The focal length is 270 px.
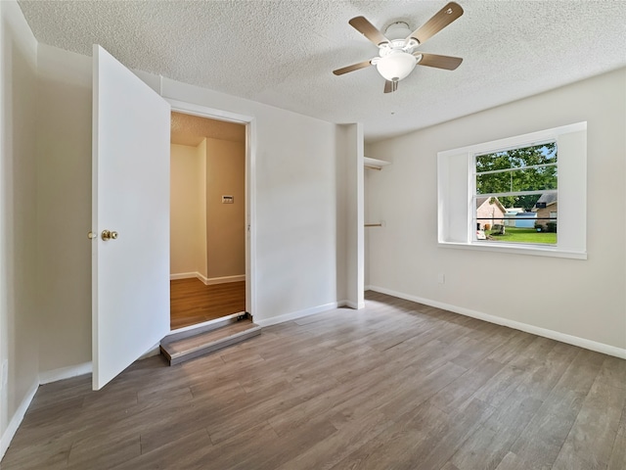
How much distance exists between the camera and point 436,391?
6.20 ft

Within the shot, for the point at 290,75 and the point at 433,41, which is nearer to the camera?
the point at 433,41

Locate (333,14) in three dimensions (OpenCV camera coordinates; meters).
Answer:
(0.12, -1.35, 1.66)

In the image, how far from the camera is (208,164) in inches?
184

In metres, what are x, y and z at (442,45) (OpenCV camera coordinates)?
(0.94, -1.37, 1.97)

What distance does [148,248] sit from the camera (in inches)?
83.5

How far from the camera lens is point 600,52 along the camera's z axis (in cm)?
204

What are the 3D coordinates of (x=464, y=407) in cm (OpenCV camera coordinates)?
(96, 109, 172)

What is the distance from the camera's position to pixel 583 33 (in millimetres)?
1831

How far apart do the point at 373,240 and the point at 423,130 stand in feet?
6.02

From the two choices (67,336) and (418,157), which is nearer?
(67,336)

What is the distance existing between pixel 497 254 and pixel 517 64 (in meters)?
1.92

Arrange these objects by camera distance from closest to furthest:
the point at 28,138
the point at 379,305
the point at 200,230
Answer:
the point at 28,138 → the point at 379,305 → the point at 200,230

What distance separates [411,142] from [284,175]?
2.08 m

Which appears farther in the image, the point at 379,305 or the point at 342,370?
the point at 379,305

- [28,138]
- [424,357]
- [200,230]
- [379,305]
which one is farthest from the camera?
[200,230]

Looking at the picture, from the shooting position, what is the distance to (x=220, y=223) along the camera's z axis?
4859 mm

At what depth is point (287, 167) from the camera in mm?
3203

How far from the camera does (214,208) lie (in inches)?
189

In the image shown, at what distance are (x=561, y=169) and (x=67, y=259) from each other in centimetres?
440

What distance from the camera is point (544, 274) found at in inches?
109

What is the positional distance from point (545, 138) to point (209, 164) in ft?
15.0

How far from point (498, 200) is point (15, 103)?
4340 millimetres
